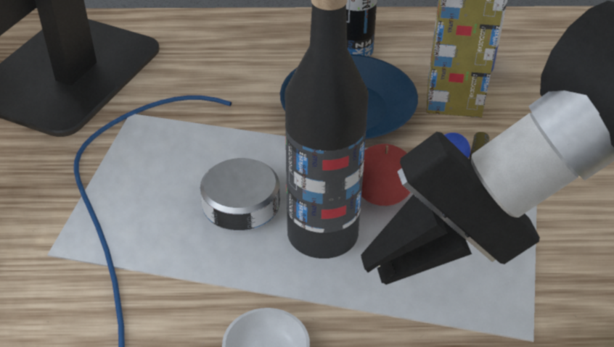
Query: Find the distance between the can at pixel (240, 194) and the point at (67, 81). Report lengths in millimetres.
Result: 322 millimetres
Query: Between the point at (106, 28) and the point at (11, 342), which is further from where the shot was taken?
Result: the point at (106, 28)
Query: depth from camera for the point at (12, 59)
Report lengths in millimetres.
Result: 1093 millimetres
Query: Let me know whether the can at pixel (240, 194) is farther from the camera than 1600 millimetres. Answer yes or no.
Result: no
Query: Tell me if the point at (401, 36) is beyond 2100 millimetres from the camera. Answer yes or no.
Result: no
